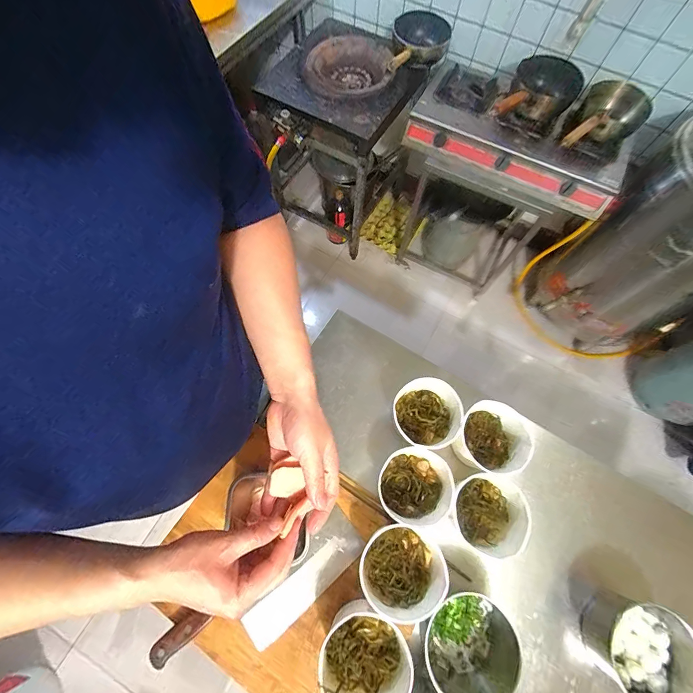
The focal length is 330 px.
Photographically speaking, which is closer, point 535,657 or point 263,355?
point 263,355

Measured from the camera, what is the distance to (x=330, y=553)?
545 mm

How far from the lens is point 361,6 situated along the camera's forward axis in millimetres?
1223

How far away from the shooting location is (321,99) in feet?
3.636

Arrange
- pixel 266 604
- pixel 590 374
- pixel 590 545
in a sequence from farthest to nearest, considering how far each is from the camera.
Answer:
pixel 590 374, pixel 590 545, pixel 266 604

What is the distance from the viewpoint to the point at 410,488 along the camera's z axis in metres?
0.560

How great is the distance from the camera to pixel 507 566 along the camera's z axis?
559mm

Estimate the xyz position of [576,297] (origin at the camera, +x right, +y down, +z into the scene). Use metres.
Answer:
(0.921, -0.197, 1.332)

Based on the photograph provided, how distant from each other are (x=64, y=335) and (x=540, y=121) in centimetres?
132.9

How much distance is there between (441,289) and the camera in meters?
1.663

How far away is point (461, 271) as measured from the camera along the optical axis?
66.58 inches

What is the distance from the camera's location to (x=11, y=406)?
0.180 metres

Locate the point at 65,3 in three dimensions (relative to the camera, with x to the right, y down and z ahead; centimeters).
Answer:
(-12.9, -15.7, 15.3)

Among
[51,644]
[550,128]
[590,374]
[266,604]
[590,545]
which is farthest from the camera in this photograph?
[590,374]

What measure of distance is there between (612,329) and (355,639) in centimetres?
138.5

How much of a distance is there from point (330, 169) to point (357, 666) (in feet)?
5.253

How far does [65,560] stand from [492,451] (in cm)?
58.4

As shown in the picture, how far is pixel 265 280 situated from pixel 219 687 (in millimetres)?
1606

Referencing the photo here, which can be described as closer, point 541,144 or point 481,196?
point 541,144

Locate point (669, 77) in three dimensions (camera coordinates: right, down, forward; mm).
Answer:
(1056, -880, 1089)

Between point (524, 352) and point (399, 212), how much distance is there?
98.3 centimetres

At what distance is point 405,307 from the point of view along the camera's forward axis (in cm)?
164.6

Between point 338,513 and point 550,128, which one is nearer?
point 338,513
